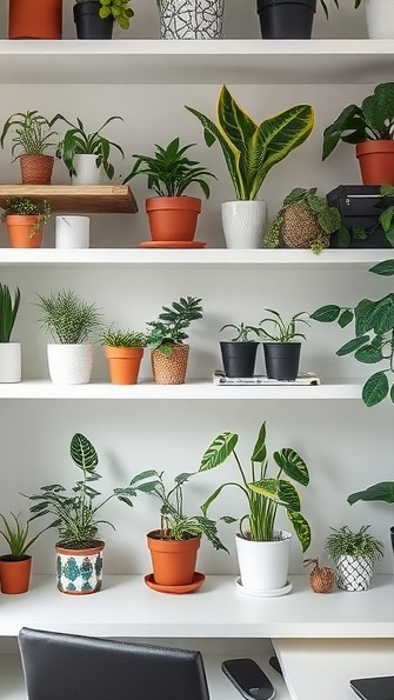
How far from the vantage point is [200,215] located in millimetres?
2523

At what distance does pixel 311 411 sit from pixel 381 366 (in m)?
0.23

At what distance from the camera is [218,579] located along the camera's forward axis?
2.48 metres

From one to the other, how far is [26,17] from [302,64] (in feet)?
2.29

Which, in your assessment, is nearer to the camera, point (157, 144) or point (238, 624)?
point (238, 624)

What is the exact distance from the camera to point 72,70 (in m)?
2.34

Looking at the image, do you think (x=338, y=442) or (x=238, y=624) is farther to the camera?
(x=338, y=442)

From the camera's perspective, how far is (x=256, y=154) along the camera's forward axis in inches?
89.3

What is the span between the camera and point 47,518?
2.55 meters

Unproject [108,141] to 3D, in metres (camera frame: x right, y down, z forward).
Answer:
(-0.24, -0.55, 2.45)

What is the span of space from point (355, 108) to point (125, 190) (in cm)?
61

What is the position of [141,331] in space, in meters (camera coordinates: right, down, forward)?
(-0.15, -0.05, 2.50)

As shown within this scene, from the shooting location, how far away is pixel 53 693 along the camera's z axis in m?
1.73

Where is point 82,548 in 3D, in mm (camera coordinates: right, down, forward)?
(-290, 505, 2334)

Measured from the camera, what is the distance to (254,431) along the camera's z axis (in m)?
2.53

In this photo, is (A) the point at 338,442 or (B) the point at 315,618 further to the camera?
(A) the point at 338,442

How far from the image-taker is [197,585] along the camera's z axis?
2.34m

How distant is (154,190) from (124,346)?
1.55 ft

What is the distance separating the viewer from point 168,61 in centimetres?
226

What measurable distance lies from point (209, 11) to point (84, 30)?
32cm

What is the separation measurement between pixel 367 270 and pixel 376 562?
2.64ft
